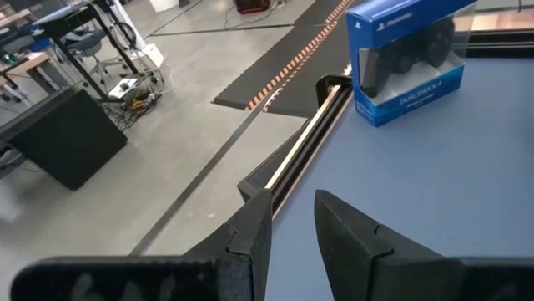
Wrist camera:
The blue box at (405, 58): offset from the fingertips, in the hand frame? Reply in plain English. Roughly 217 mm to the right, 51 mm up and 385 mm forward.
